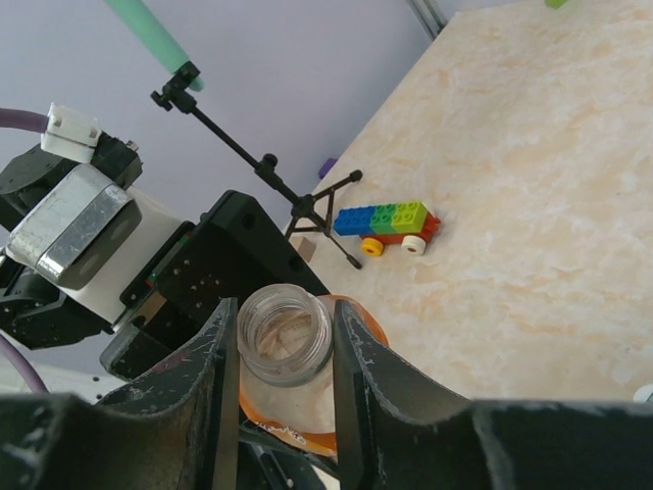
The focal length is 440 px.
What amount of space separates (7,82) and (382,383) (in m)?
0.70

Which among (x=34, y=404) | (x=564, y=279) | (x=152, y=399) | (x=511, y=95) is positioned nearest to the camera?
(x=34, y=404)

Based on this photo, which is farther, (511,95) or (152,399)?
(511,95)

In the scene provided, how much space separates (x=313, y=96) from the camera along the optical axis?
79.9 cm

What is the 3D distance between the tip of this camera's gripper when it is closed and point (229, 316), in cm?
3.1

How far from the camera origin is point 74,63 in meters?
0.60

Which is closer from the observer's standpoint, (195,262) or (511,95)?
(195,262)

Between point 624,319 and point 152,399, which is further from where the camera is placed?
point 624,319

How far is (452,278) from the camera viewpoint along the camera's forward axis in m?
0.49

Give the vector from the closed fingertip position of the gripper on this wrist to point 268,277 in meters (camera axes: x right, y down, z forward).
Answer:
(-0.016, -0.006, 0.067)

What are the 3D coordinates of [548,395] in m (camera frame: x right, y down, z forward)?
(0.179, 0.122, 0.364)

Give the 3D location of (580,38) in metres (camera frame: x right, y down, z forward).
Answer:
(0.323, -0.263, 0.576)

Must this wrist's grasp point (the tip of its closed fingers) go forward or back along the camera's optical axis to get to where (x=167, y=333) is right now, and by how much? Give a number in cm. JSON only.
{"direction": "forward", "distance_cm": 6.1}

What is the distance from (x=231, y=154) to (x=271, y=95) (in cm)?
12.4

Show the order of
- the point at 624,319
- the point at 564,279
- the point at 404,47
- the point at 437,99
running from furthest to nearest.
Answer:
the point at 404,47 > the point at 437,99 > the point at 564,279 > the point at 624,319

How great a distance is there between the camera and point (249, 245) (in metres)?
0.21

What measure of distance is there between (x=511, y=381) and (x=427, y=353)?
0.294 feet

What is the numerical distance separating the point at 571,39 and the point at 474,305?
0.39m

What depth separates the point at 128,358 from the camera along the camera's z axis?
0.589 ft

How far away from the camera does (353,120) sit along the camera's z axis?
2.806 ft

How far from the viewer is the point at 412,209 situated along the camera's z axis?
52.1 centimetres

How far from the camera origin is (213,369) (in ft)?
0.29

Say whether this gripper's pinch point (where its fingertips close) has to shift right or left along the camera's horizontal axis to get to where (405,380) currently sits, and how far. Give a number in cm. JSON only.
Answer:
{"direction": "right", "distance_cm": 2.6}

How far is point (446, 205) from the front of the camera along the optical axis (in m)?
0.56

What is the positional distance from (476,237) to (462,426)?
19.41 inches

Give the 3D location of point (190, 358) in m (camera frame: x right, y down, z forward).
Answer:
(-0.029, 0.024, 0.091)

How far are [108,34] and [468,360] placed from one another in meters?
0.63
